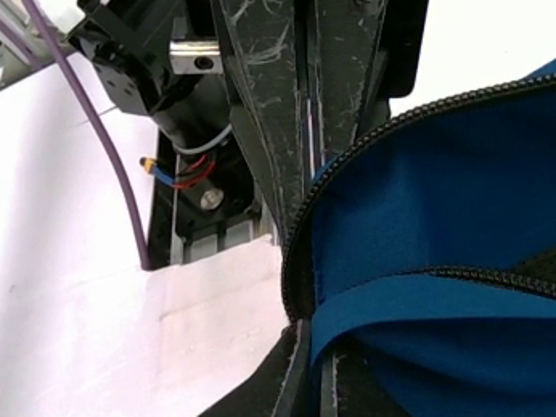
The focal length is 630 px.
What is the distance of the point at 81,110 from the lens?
700mm

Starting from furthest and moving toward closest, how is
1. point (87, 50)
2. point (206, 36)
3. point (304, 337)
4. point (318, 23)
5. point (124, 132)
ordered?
1. point (124, 132)
2. point (87, 50)
3. point (206, 36)
4. point (318, 23)
5. point (304, 337)

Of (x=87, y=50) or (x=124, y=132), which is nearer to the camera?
(x=87, y=50)

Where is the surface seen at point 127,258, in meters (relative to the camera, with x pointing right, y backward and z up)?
(-0.117, -0.511, -0.040)

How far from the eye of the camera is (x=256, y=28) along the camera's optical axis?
157 mm

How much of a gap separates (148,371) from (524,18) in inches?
14.18

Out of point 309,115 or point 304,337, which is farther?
point 309,115

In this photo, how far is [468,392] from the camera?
5.29 inches

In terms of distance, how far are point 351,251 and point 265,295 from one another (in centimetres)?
26.6

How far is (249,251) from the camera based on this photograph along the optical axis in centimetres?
44.5

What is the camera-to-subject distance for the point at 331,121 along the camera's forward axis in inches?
6.29

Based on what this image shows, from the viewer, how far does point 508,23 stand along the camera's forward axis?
0.450 meters

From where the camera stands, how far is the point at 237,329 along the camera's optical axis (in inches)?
16.08

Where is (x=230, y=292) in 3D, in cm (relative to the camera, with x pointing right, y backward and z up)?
(-3.2, -43.1, -5.7)

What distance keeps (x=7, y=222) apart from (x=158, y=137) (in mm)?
183

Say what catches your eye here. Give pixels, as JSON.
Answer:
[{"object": "blue hem", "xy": [508, 338]}]

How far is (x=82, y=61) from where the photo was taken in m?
0.757

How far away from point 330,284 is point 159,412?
28.7 centimetres
